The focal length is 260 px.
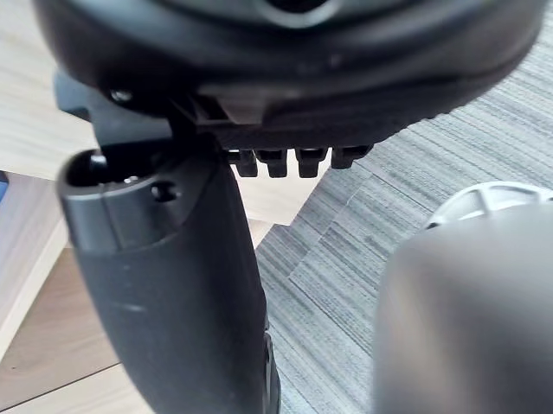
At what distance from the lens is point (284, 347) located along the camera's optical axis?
24.66 inches

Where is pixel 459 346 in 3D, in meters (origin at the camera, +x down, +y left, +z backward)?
(0.053, -0.069, -0.097)

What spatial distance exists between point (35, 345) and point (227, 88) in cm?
63.6

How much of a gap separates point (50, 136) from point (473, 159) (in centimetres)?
63.8

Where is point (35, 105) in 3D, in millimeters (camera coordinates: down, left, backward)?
(-62, 147, -161)

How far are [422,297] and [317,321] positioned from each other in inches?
20.32

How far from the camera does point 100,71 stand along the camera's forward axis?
0.047 meters

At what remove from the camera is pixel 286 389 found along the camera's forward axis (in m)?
0.613

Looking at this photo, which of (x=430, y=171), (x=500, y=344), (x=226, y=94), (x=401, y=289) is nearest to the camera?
(x=226, y=94)

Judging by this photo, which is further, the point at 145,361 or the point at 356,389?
the point at 356,389

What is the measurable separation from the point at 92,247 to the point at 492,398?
161mm

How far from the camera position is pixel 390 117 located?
0.196ft

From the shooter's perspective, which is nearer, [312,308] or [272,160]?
[272,160]

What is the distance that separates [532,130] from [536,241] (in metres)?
0.496

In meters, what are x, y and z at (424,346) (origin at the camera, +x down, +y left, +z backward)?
(0.058, -0.062, -0.108)

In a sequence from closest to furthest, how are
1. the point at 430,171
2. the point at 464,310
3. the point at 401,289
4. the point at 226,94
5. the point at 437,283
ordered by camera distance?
the point at 226,94
the point at 464,310
the point at 437,283
the point at 401,289
the point at 430,171

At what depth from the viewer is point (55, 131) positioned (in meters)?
0.174

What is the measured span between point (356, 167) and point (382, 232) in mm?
161

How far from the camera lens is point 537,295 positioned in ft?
0.343

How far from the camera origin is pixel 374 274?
1.857 feet

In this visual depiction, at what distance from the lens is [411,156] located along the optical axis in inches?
22.04

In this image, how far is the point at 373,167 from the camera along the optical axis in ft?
1.932

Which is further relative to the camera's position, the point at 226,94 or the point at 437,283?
the point at 437,283
